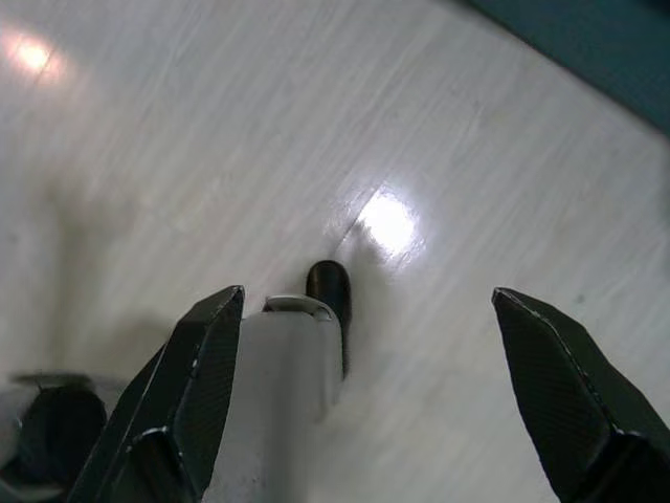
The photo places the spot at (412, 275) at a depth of 657 mm.
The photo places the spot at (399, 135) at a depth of 654 mm.
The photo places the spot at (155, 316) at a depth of 684 mm.
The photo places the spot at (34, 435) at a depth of 341 mm.
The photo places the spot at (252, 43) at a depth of 658 mm.
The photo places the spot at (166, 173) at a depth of 673 mm.
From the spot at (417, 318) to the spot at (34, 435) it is 489 mm.
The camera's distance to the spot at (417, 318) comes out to 659 mm.
